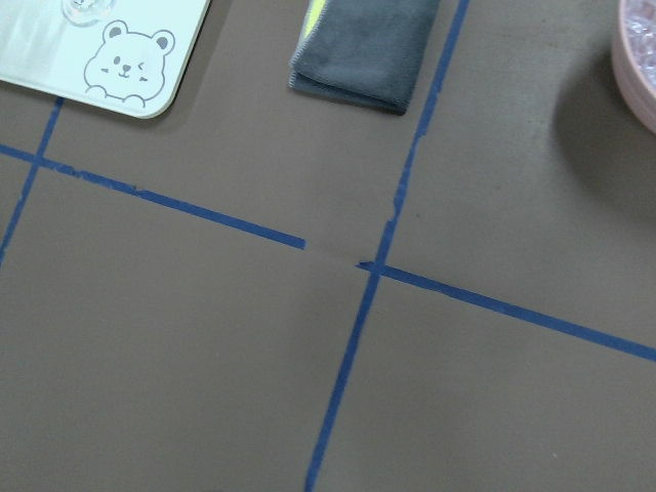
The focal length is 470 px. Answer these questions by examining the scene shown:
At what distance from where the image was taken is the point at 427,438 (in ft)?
1.317

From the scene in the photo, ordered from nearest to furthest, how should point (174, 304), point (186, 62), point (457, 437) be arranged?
point (457, 437), point (174, 304), point (186, 62)

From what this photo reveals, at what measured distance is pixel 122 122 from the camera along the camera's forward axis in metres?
0.513

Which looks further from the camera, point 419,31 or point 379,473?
point 419,31

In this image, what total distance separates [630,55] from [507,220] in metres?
0.151

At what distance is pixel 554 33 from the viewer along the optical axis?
43.5 centimetres

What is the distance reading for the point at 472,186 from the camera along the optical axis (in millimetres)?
427

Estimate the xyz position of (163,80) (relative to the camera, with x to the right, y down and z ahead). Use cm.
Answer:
(-17.8, -17.6, 50.9)

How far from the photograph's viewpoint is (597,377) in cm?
38.3

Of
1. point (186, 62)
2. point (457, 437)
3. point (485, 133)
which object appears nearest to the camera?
point (457, 437)

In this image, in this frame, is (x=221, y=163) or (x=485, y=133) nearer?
(x=485, y=133)

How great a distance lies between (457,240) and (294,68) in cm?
22.7

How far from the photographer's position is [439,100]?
44.6 cm

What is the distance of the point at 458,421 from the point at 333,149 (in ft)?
0.887

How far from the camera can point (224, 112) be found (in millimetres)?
491

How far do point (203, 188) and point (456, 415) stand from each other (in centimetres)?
32.0

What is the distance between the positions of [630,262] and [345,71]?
302mm

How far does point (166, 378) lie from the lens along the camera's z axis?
0.456 meters

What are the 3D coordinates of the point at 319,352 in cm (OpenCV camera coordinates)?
(-0.9, 9.8, 43.1)

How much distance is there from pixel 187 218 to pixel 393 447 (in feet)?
0.954

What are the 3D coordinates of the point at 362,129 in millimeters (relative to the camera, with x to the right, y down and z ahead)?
(32, -111, 457)

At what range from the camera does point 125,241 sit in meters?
0.489

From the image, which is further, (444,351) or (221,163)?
(221,163)
